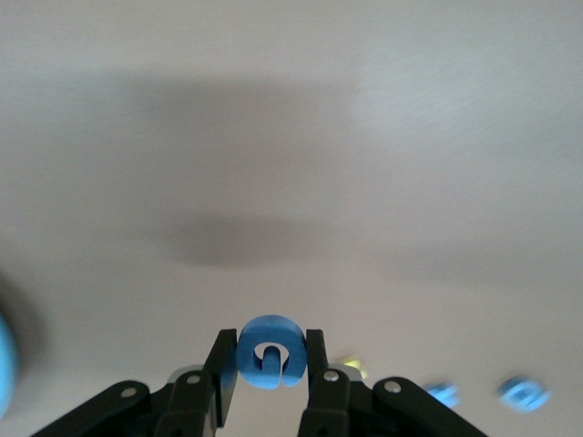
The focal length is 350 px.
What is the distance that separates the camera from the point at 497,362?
0.303m

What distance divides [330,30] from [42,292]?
0.311 metres

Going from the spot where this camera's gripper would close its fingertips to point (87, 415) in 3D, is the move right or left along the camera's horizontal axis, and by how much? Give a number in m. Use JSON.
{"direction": "left", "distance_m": 0.046}

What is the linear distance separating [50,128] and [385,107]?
9.49 inches

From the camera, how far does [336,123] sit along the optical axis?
245 mm

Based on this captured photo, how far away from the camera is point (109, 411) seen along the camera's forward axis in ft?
0.325

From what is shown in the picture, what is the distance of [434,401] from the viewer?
10.1 cm

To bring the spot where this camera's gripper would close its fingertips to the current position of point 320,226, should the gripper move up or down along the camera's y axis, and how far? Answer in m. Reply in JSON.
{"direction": "up", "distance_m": 0.055}

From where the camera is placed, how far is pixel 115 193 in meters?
0.268

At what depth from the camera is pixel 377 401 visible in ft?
0.347

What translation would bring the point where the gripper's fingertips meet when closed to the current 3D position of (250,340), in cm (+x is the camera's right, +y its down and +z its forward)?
(-0.7, -1.0, -1.8)

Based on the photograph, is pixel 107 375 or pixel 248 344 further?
pixel 107 375

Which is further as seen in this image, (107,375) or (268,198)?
(107,375)

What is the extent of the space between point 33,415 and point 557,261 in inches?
19.41

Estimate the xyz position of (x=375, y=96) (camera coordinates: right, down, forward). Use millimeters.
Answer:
(56, -84, 238)

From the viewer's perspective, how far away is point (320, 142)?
25.0 cm

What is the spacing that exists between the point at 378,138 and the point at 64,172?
0.235 meters

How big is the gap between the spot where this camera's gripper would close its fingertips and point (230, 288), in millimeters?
133

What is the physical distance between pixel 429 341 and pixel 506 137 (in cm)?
17.3

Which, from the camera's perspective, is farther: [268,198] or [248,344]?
[268,198]

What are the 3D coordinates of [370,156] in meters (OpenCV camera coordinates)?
(0.055, -0.046, 0.251)

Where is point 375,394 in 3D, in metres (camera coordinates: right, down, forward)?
(0.025, 0.053, 0.107)

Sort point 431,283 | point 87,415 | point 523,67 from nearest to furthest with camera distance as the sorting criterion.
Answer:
1. point 87,415
2. point 523,67
3. point 431,283

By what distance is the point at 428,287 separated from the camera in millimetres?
282

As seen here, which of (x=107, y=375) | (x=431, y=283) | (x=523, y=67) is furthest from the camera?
(x=107, y=375)

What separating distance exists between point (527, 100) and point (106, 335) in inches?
14.96

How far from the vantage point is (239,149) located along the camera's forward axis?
254mm
